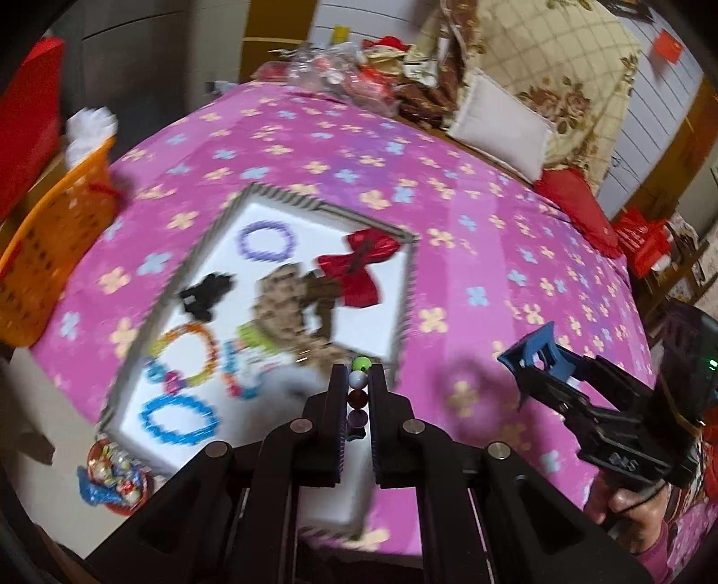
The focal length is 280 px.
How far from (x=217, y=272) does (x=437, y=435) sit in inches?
10.72

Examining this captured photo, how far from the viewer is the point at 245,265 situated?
0.282m

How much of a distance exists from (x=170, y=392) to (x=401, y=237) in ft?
1.007

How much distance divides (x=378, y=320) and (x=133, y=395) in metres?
0.260

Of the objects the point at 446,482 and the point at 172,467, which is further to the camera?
the point at 172,467

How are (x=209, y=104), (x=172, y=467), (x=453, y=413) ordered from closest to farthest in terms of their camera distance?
(x=172, y=467)
(x=453, y=413)
(x=209, y=104)

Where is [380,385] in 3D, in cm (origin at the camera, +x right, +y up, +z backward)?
(0.8, -3.2, -10.2)

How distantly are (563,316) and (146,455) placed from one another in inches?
23.97

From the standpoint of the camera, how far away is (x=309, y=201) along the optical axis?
0.320 metres

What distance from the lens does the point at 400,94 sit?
2.441ft

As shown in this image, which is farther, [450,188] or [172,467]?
[450,188]

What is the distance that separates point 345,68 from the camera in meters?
0.690

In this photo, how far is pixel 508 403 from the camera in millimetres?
278

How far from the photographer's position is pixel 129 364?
0.169 metres

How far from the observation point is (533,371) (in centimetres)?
14.8

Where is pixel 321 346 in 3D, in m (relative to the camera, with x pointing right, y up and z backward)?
(-0.033, -0.039, -0.239)

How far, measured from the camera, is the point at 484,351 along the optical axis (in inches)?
12.16

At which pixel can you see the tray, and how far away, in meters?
(406, 288), 0.300 meters

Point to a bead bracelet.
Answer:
(359, 387)
